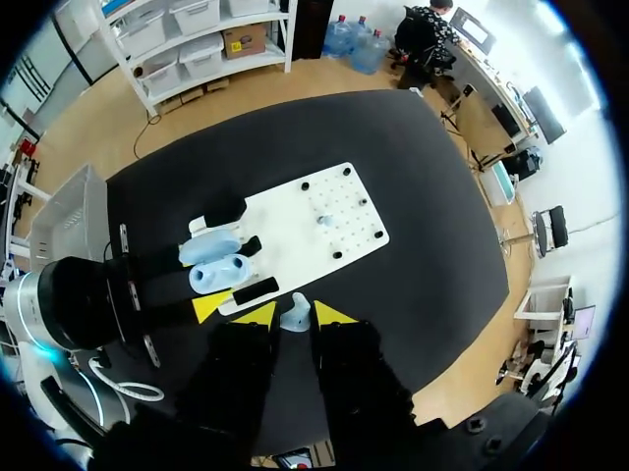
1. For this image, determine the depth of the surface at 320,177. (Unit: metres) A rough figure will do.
approx. 0.34 m
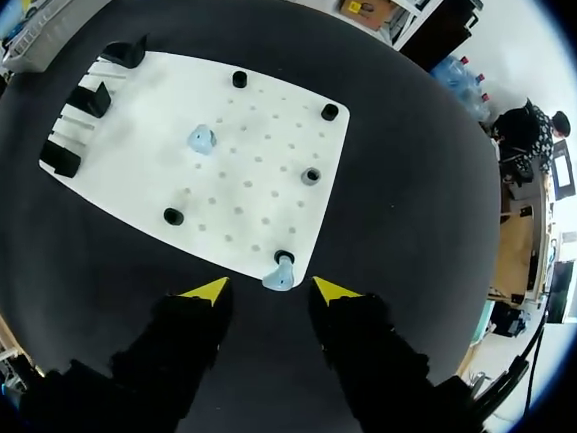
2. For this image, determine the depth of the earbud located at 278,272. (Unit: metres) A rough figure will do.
approx. 0.12 m
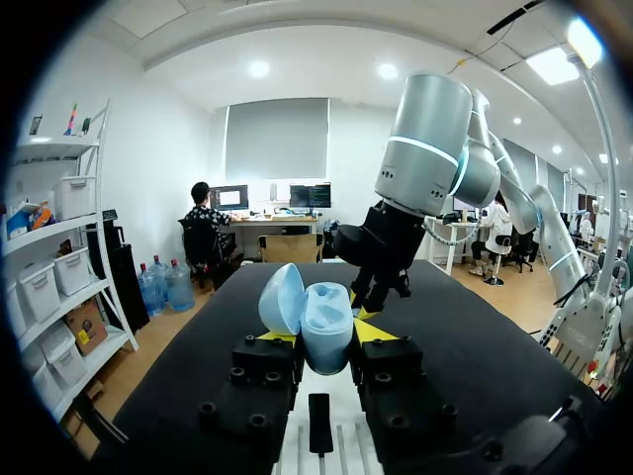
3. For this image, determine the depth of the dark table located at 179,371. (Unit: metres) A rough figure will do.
approx. 0.21 m
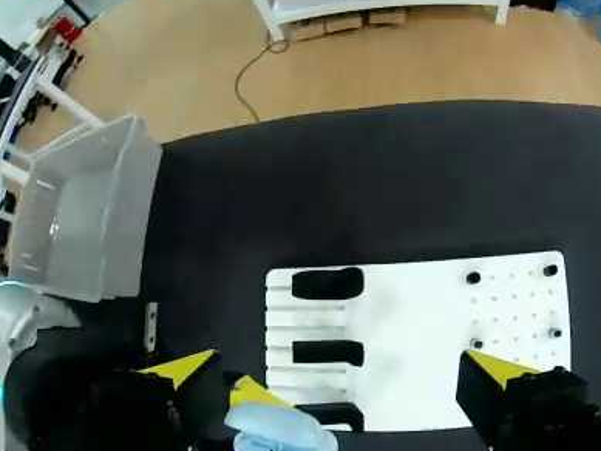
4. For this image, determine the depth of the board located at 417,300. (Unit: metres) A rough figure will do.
approx. 0.27 m
